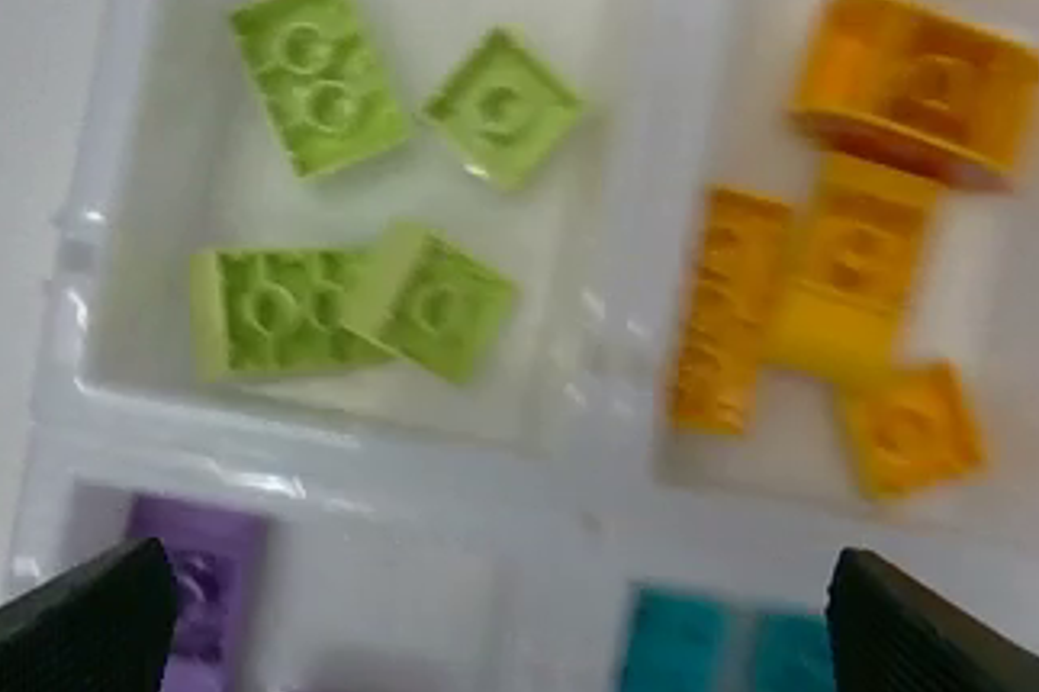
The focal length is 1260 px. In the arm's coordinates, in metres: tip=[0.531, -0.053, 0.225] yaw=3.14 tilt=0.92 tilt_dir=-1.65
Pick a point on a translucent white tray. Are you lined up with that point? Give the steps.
Translucent white tray: pixel (599, 519)
Where the gripper would land, going straight down: (459, 515)
Gap right in the picture ≈ 0.032 m
Gap up in the picture ≈ -0.001 m
Picture right, in the arm's axes = (cos(yaw), sin(yaw)) = (cos(3.14), sin(3.14)) = (-1.000, 0.002)
Picture up, in the arm's axes = (-sin(yaw), cos(yaw)) = (-0.002, -1.000)
Move = gap right * picture right + gap up * picture up = 0.032 * (-1.000, 0.002) + (-0.001) * (-0.002, -1.000) = (-0.032, 0.001) m
Goal = tip + move = (0.531, -0.053) + (-0.032, 0.001) = (0.499, -0.052) m
Length of the move = sqrt((-0.032)^2 + 0.001^2) = 0.032 m
Lined up (within 0.02 m)? 0.032 >= 0.02, so no
